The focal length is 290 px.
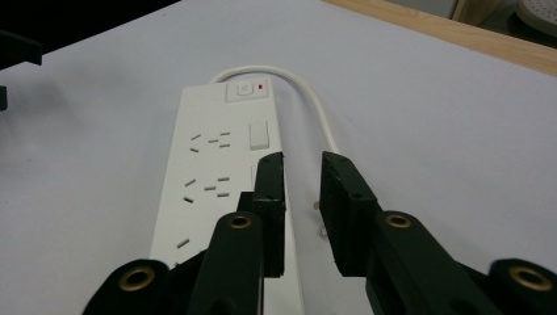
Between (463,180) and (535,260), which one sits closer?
(535,260)

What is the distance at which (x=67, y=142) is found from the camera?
0.878 feet

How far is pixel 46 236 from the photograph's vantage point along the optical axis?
20.4cm

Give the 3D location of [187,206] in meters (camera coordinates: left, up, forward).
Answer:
(0.058, -0.031, 0.183)

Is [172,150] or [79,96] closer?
[172,150]

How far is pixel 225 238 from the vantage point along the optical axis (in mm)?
66

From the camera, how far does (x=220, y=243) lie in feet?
0.21

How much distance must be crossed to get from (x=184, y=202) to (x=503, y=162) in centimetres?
23.5

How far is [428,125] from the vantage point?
244mm

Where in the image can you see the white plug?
[318, 208]

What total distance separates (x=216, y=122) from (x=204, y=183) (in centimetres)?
5.9

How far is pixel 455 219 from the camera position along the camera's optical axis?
188 mm

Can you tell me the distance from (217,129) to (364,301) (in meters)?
0.16

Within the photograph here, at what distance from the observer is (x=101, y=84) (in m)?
0.33

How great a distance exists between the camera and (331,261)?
17.7 centimetres

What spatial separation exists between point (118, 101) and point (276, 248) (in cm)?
29.1

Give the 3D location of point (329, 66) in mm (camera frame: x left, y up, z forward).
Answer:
(-56, 101, 311)

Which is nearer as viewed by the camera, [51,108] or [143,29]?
[51,108]
